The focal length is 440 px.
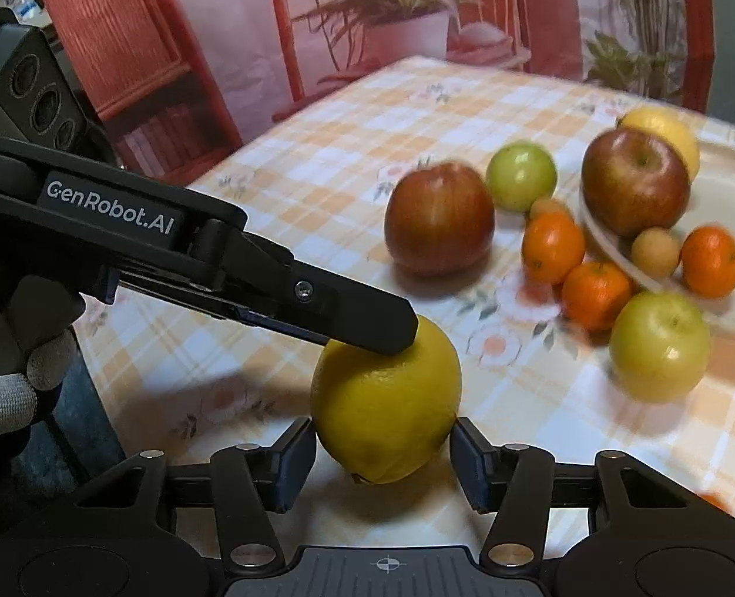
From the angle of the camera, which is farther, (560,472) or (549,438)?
(549,438)

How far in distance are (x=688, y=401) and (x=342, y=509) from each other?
0.162 metres

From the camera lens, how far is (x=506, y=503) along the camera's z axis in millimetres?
70

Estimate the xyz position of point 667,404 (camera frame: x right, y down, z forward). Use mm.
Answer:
(133, 46, 158)

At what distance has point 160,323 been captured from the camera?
0.978ft

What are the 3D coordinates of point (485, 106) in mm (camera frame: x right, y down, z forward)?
(120, -201, 413)

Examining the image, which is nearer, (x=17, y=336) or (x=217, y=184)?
(x=17, y=336)

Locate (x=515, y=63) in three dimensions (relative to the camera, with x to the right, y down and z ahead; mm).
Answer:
(259, -425, 673)

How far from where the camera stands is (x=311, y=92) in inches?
26.20

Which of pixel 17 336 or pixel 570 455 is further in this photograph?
pixel 570 455

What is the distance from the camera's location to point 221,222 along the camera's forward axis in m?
0.091

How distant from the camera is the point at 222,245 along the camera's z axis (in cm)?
9.2

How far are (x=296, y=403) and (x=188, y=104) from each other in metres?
0.604

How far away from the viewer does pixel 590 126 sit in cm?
34.2

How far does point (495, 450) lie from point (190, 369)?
0.687 ft

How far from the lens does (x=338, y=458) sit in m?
0.130

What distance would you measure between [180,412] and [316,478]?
10.1 centimetres

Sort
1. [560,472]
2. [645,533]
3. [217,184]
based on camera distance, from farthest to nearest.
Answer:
[217,184] > [560,472] > [645,533]

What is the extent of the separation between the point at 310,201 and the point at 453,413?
26.2cm

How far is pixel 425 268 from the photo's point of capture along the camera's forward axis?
23.3 centimetres

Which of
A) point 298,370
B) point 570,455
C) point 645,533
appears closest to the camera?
point 645,533

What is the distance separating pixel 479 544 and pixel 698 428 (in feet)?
0.357

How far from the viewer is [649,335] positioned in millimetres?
144
